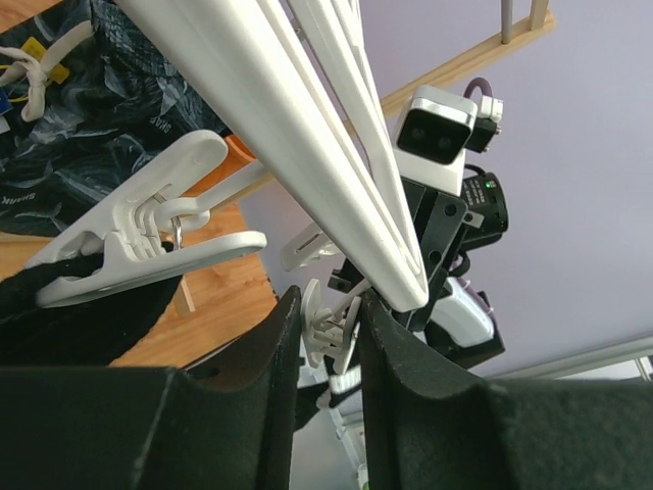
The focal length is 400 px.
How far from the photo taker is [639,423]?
32mm

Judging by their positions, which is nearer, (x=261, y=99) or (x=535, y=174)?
(x=261, y=99)

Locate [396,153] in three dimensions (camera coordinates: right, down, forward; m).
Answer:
(0.042, -0.063, 0.267)

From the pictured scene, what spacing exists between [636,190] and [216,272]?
73.7 cm

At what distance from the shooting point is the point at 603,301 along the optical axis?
0.698 meters

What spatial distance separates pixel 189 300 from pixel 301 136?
1.947 ft

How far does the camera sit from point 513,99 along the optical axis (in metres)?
0.702

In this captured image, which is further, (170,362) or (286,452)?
(170,362)

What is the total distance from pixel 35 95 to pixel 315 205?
287 mm

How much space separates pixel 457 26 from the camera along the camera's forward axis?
0.725m

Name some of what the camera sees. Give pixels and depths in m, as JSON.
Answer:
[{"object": "small white clip", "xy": [329, 332], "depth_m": 0.150}]

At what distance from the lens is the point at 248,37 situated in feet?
0.215

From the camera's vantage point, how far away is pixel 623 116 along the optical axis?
25.57 inches

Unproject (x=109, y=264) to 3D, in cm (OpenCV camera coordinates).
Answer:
(-6.8, 0.5, 11.9)

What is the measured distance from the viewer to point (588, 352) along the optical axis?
2.351 feet

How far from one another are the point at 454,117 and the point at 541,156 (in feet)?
1.825

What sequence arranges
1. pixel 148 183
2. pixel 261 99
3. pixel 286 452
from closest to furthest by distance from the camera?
pixel 261 99 → pixel 286 452 → pixel 148 183

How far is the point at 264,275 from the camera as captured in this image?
2.855 ft
